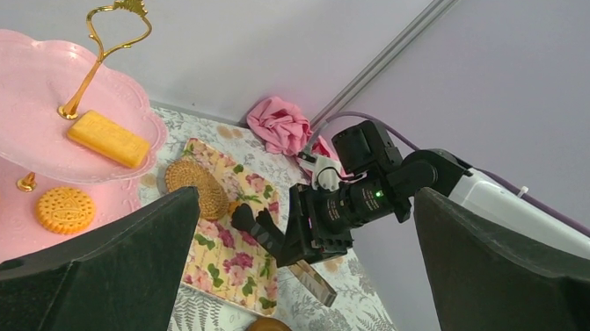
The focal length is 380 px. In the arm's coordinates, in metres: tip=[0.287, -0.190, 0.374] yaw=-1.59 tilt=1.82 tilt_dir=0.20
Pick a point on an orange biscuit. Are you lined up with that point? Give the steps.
Orange biscuit: at (65, 206)
Where the gripper would land, going straight down: below the image
Error right in the image ≈ -0.083 m
Error up in the image ≈ 0.148 m
Image right, in the arm's axes = (cos(yaw), sin(yaw)) = (cos(-1.59), sin(-1.59)) = (-0.019, -1.000)
Image up, in the arm's axes = (-sin(yaw), cos(yaw)) = (1.000, -0.019)
Move = error right × image right + error up × image up = -0.083 × (-0.019, -1.000) + 0.148 × (1.000, -0.019) = (0.150, 0.080) m
New position = tip + move = (0.287, -0.190) + (0.150, 0.080) = (0.437, -0.110) m
Length of the move = √(0.150² + 0.080²) = 0.170 m
Lined up (within 0.02 m)? 0.170 ≥ 0.02, so no
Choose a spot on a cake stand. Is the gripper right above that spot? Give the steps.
Cake stand: at (10, 79)
Where the gripper would land, going straight down: below the image
Error right in the image ≈ -0.165 m
Error up in the image ≈ 0.151 m
Image right, in the arm's axes = (cos(yaw), sin(yaw)) = (cos(-1.59), sin(-1.59)) = (-0.019, -1.000)
Image up, in the arm's axes = (-sin(yaw), cos(yaw)) = (1.000, -0.019)
Move = error right × image right + error up × image up = -0.165 × (-0.019, -1.000) + 0.151 × (1.000, -0.019) = (0.154, 0.162) m
New position = tip + move = (0.287, -0.190) + (0.154, 0.162) = (0.441, -0.028) m
Length of the move = √(0.154² + 0.162²) = 0.224 m
Lined up (within 0.02 m)? 0.224 ≥ 0.02, so no
